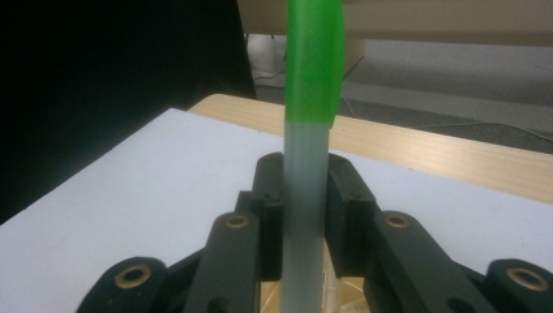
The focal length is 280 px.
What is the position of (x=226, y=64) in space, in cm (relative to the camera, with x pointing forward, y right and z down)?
(103.6, -18.2, -33.6)

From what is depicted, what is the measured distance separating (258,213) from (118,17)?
758 millimetres

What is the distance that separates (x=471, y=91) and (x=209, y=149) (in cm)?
176.7

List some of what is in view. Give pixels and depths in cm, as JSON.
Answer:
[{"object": "upright green-capped tube", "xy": [312, 131], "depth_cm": 8.1}]

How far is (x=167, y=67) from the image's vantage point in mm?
800

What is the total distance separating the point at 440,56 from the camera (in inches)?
78.89

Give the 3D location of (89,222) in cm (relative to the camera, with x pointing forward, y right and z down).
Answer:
(32.1, -21.3, 7.5)

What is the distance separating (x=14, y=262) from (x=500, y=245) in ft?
1.50

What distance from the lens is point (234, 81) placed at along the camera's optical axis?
3.589 ft

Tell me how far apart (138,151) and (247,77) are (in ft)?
2.71

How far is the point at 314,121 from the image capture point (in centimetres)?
7.9

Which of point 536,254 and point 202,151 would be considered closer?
point 536,254

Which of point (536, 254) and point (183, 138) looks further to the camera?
point (183, 138)

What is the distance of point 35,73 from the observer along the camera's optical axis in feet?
1.74

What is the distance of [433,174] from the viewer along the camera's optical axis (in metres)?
0.32

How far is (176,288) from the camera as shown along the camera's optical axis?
2.39 inches

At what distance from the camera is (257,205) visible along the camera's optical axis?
0.07 meters
